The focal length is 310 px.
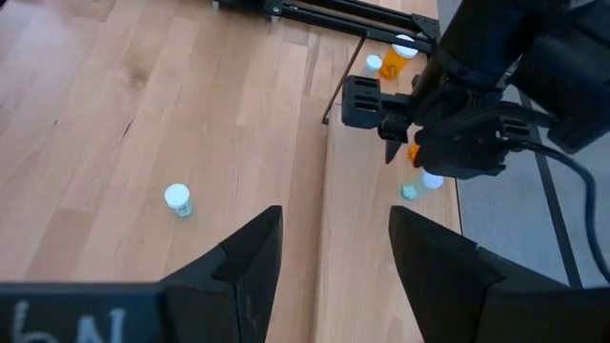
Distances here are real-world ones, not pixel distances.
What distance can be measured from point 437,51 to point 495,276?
236 mm

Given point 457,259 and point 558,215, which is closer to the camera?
point 457,259

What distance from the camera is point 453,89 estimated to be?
248mm

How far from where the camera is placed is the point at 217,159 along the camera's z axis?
441 millimetres

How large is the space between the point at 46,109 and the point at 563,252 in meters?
2.048

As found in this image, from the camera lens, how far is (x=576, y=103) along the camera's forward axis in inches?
7.24

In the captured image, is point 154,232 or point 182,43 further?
point 182,43

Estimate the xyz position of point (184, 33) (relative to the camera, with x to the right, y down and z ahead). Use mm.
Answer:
(-203, -227, 517)

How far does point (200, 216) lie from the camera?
40.3 centimetres

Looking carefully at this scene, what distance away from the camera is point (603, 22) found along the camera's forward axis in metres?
0.173

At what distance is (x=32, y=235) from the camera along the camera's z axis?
35.4cm

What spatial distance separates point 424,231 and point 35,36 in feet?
2.010

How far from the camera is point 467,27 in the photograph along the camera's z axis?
0.222m

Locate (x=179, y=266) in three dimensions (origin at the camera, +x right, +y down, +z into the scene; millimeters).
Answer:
(-153, 121, 375)

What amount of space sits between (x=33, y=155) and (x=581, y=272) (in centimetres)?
210.1

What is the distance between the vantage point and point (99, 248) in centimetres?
36.3

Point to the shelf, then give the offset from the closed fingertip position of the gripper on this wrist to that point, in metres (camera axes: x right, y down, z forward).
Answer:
(372, 257), offset (0.074, 0.094, 0.274)

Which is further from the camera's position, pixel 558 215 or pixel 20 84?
pixel 558 215
